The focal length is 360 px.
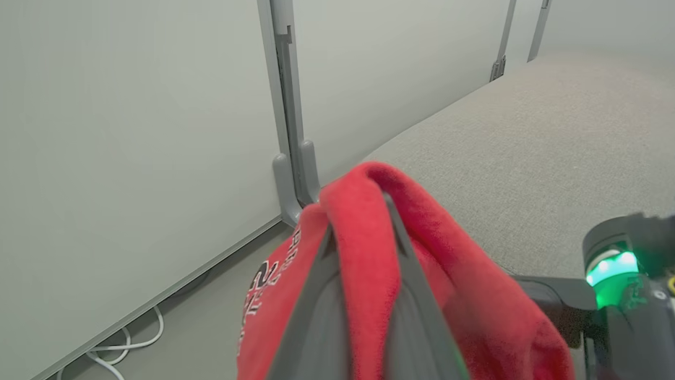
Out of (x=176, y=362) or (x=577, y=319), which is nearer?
(x=577, y=319)

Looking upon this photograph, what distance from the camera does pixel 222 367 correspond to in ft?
2.250

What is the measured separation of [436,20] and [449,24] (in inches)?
3.45

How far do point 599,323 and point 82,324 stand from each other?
761 mm

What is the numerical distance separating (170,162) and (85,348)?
0.365 metres

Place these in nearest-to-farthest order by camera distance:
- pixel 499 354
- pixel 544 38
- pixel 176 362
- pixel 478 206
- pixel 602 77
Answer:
pixel 499 354 → pixel 478 206 → pixel 176 362 → pixel 602 77 → pixel 544 38

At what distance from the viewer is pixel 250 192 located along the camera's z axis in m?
0.798

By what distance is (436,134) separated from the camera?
61.6cm

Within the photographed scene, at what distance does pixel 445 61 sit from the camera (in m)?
1.166

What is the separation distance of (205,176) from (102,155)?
178 mm

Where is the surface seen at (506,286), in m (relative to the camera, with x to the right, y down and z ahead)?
(0.054, 0.031, 0.108)

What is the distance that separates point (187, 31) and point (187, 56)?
38 millimetres

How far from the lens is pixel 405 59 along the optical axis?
100.0 centimetres

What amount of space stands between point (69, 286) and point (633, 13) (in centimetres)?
165.0

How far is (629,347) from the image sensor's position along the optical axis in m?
0.109

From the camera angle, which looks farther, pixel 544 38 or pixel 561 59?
pixel 544 38

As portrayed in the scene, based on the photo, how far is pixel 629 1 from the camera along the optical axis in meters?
1.029

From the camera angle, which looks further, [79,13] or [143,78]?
[143,78]

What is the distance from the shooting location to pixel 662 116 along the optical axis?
60.3cm

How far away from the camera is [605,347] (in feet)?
0.385

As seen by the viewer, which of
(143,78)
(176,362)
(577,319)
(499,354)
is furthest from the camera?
(176,362)

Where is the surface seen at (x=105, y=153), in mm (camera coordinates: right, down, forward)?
(-344, -56, 554)

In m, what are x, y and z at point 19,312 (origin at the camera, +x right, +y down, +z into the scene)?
(-0.474, 0.182, 0.556)
